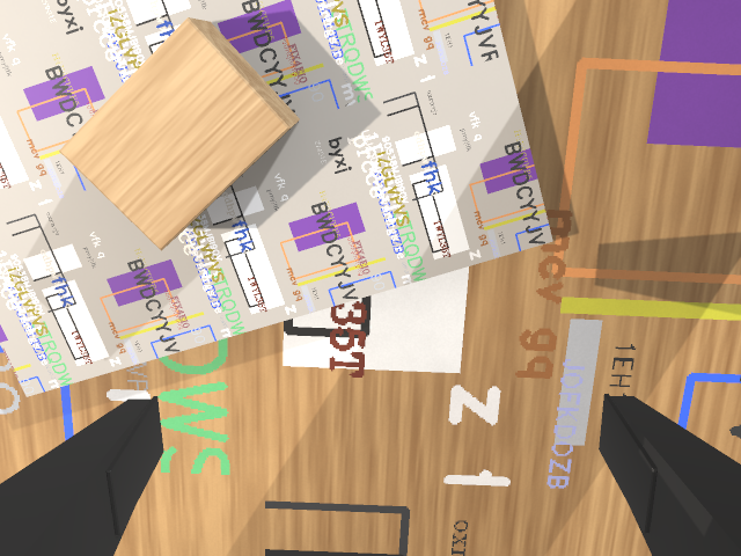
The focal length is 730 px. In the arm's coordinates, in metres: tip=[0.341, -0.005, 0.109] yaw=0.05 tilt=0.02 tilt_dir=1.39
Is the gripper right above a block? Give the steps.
Block: at (180, 131)
Going straight down, the gripper lands at: (377, 262)
Offset right in the image ≈ -0.055 m
Offset up in the image ≈ 0.046 m
Image right, in the arm's axes = (cos(yaw), sin(yaw)) = (cos(0.05), sin(0.05)) = (0.999, 0.050)
Image up, in the arm's axes = (-sin(yaw), cos(yaw)) = (-0.050, 0.999)
Move = offset right × image right + offset up × image up = -0.055 × (0.999, 0.050) + 0.046 × (-0.050, 0.999) = (-0.057, 0.043) m
Target = tip + move = (0.341, -0.005) + (-0.057, 0.043) = (0.284, 0.038) m
Length of the move = √((-0.057)² + 0.043²) = 0.071 m
Lined up (within 0.02 m)? 0.071 ≥ 0.02, so no
